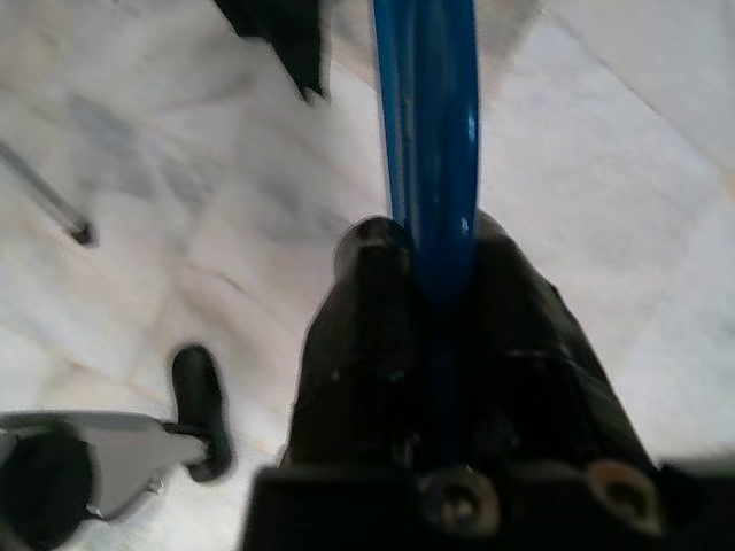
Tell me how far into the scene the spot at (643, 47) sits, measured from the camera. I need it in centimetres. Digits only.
62.9

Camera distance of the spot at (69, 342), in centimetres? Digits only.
67.7

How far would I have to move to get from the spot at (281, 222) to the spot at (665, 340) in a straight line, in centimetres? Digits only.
55.1

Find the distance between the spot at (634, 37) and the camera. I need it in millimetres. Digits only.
630

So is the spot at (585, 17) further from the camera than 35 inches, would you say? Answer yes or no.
No

